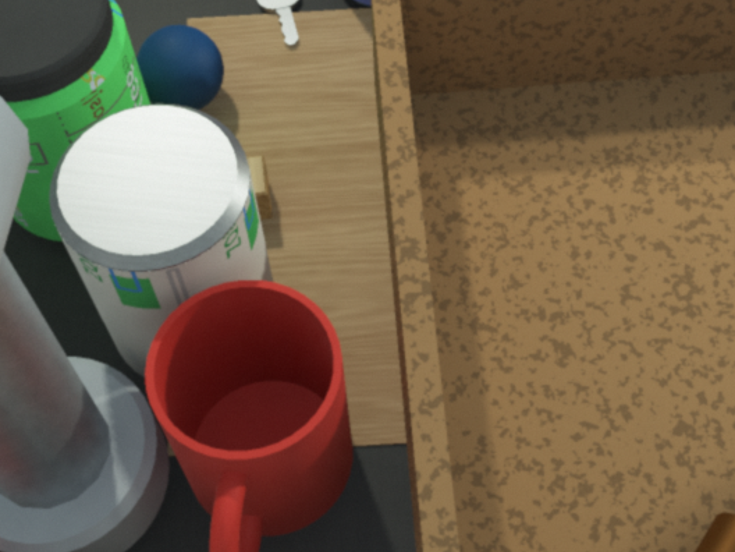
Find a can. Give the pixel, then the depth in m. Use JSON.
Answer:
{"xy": [156, 216], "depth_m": 0.406}

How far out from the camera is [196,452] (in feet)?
1.267

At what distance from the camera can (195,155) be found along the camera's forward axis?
418 mm

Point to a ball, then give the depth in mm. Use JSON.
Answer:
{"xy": [181, 67], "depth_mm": 533}

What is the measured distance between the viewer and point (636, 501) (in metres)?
0.458

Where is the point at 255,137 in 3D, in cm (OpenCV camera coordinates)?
(-5.5, -6.8, 55.8)

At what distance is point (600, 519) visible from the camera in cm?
45.5

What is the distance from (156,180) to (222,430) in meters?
0.120

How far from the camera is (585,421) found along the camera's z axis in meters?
0.476

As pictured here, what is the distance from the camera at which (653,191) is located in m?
0.532

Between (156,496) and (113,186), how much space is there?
0.128 m

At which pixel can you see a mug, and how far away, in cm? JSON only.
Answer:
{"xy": [251, 397], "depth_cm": 48.5}

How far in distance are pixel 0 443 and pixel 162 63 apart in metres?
0.223

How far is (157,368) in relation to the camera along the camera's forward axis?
40.8 cm

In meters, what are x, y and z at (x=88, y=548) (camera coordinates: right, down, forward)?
(-0.106, 0.103, 0.431)

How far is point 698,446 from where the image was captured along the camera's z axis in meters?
0.469

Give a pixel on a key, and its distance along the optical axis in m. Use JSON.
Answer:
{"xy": [280, 2], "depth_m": 0.598}

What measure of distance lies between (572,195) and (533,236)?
2.9cm
